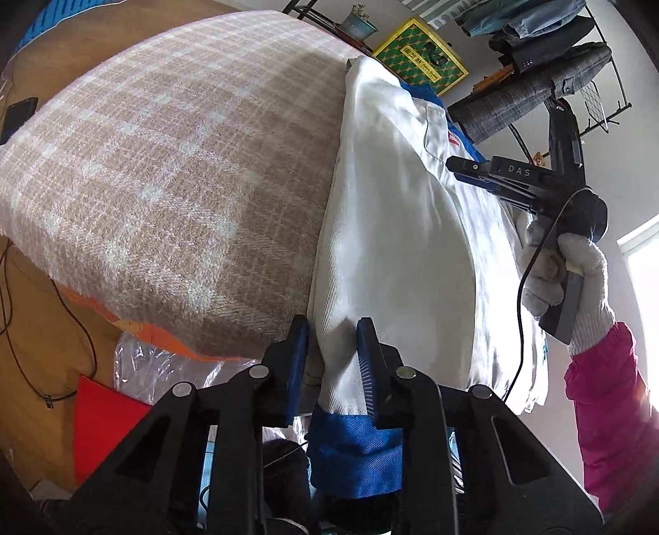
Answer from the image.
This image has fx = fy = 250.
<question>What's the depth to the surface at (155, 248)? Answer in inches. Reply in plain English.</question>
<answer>The camera is 3.9 in from the surface at (155, 248).</answer>
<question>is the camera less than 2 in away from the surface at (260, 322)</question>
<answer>No.</answer>
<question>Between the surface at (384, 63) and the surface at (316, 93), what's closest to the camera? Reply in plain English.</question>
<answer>The surface at (316, 93), it seems.</answer>
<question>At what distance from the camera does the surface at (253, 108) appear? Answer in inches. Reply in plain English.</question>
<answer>6.7 in or so.</answer>
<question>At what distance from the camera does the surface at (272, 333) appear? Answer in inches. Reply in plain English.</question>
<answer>4.7 in.</answer>
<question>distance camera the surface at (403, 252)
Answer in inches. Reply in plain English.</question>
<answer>6.7 in.</answer>
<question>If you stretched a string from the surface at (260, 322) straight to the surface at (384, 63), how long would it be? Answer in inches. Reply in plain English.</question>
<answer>Straight line: 41.2 in.</answer>
